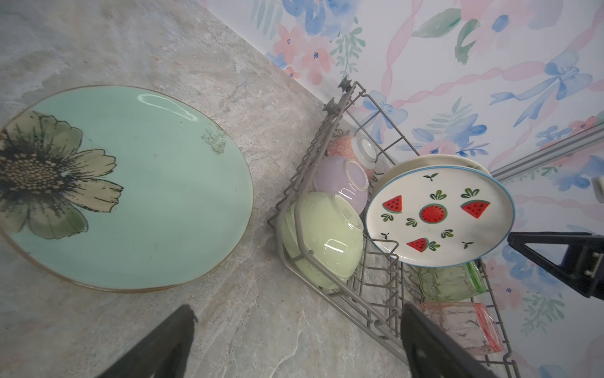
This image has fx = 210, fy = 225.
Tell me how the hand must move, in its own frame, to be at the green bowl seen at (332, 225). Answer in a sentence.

The TCP reaches the green bowl seen at (332, 225) after a tool-frame translation of 39 mm to the right, 39 mm down and 123 mm forward.

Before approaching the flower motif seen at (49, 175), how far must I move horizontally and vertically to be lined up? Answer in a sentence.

Lining up the fingers on the flower motif seen at (49, 175) means moving them 194 mm to the left and 26 mm up.

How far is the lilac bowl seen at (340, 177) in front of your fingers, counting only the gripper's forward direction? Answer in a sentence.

The forward distance from the fingertips along the gripper's pointing direction to the lilac bowl seen at (340, 177) is 223 mm.

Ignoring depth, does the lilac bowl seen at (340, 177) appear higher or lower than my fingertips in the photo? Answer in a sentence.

In the photo, the lilac bowl seen at (340, 177) appears higher than the fingertips.

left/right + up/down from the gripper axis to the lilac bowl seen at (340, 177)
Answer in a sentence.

The sideways and vertical offset from the gripper's axis to the lilac bowl seen at (340, 177) is 67 mm to the right and 31 mm down.

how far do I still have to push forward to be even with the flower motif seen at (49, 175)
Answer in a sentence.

The approach-axis offset between the TCP and the flower motif seen at (49, 175) is 97 mm.

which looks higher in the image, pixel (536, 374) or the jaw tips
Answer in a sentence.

In the image, the jaw tips appear higher than pixel (536, 374).

